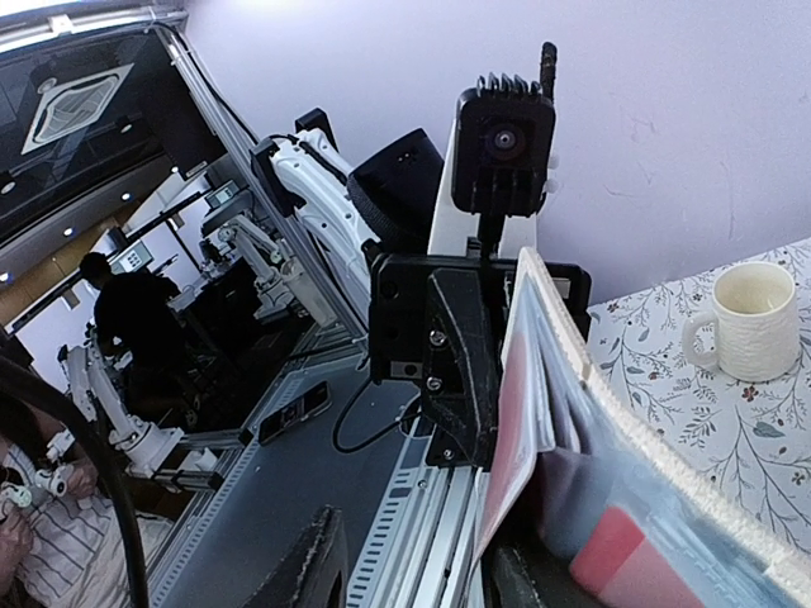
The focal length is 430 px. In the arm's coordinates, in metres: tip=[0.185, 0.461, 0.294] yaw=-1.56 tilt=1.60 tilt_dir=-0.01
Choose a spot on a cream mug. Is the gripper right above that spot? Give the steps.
Cream mug: pixel (753, 323)
Where the gripper would land: below the picture
Error right in the picture ≈ 0.248 m
Error up in the picture ≈ 0.202 m
Picture right, in the arm's axes = (cos(yaw), sin(yaw)) = (cos(-1.56), sin(-1.56)) = (0.011, -1.000)
Picture up, in the arm's axes = (-sin(yaw), cos(yaw)) = (1.000, 0.011)
Move = error right × picture right + error up × picture up = 0.248 × (0.011, -1.000) + 0.202 × (1.000, 0.011) = (0.205, -0.246) m
New position = tip + move = (0.185, 0.461) + (0.205, -0.246) = (0.390, 0.215) m
Length of the move = √(0.205² + (-0.246)²) = 0.320 m
Lined up (within 0.02 m)? 0.320 ≥ 0.02, so no
